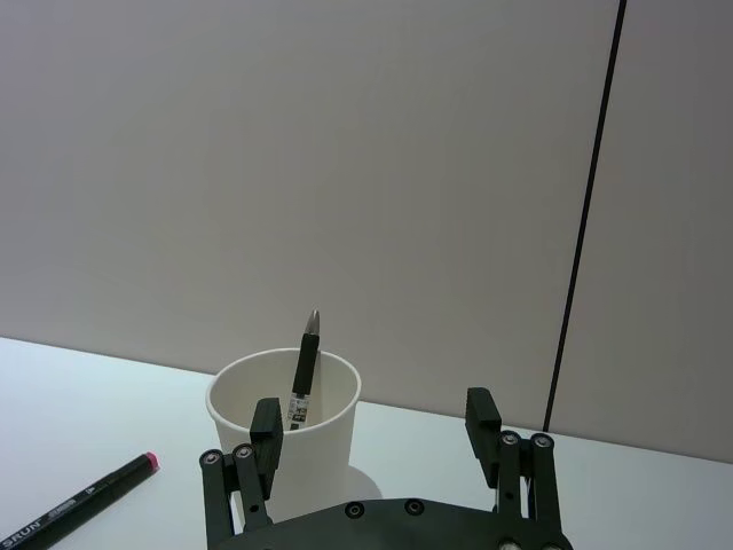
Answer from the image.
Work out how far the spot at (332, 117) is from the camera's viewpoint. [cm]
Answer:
34.7 centimetres
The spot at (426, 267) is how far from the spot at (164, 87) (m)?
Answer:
0.269 metres
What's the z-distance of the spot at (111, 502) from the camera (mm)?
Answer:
317 millimetres
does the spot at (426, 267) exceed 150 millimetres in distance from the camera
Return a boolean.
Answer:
true
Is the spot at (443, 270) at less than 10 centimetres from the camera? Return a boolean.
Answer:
false
